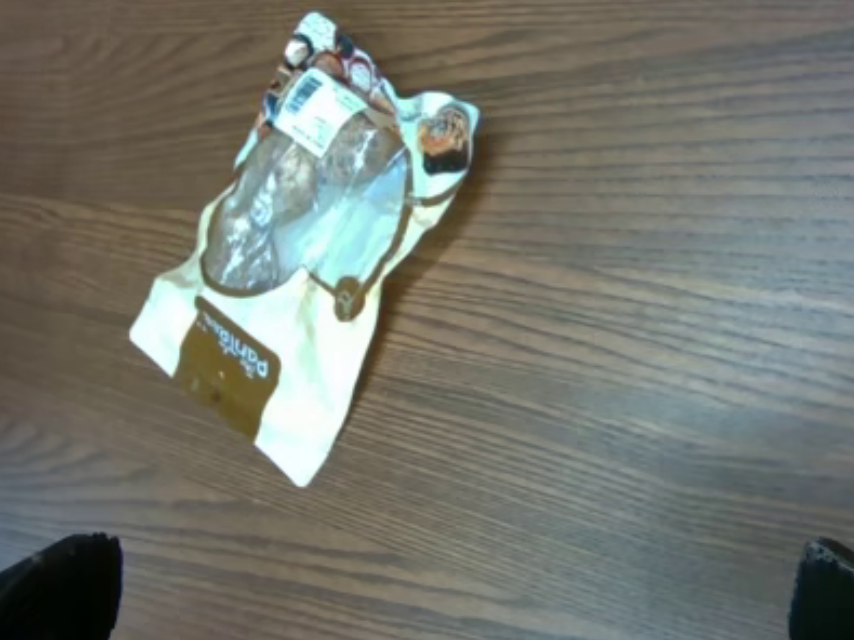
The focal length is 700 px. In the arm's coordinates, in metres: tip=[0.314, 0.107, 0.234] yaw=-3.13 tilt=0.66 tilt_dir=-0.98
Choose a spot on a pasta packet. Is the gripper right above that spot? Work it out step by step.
Pasta packet: pixel (353, 161)
Going straight down, the gripper lands at: (662, 449)
Gap right in the image ≈ -0.145 m
Gap up in the image ≈ 0.144 m
Image right, in the arm's axes = (cos(yaw), sin(yaw)) = (cos(-3.13), sin(-3.13)) = (-1.000, -0.012)
Image up, in the arm's axes = (-sin(yaw), cos(yaw)) = (0.012, -1.000)
Move = gap right * image right + gap up * image up = -0.145 * (-1.000, -0.012) + 0.144 * (0.012, -1.000) = (0.147, -0.142) m
Target = tip + move = (0.314, 0.107) + (0.147, -0.142) = (0.461, -0.035) m
Length of the move = sqrt(0.147^2 + (-0.142)^2) = 0.204 m
Lined up (within 0.02 m)? 0.204 >= 0.02, so no
